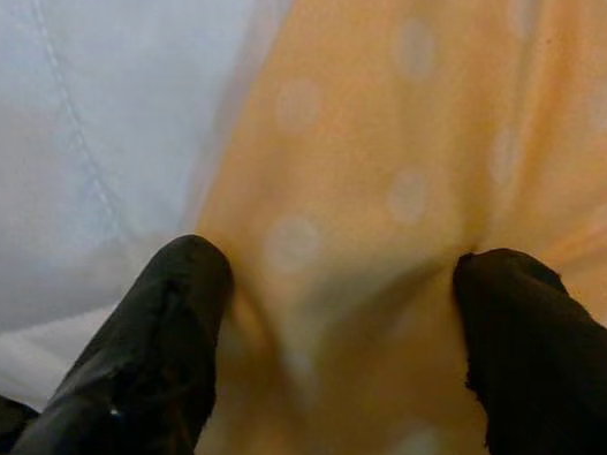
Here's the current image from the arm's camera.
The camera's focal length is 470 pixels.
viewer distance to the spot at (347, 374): 9 centimeters
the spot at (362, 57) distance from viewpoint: 9 centimeters
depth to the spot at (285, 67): 9 centimeters
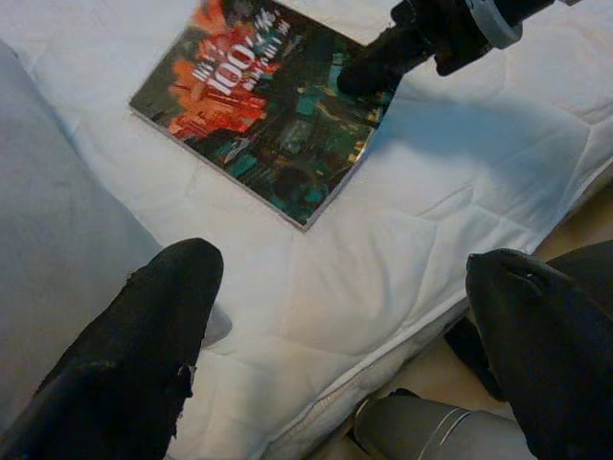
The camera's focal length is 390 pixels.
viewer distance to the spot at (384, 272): 33 centimeters
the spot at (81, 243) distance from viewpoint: 22 centimeters
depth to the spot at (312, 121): 33 centimeters
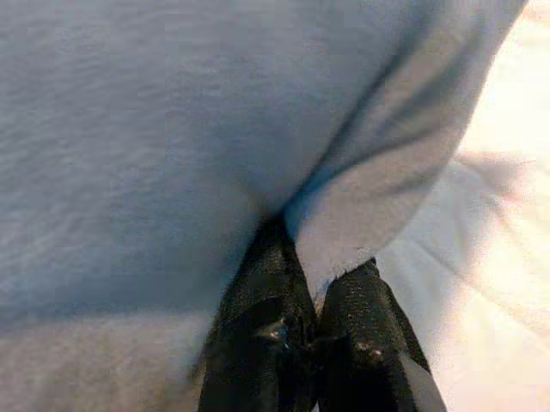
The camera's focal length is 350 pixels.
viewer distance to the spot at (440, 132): 8 centimeters
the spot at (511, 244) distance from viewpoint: 27 centimeters
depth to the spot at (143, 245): 6 centimeters
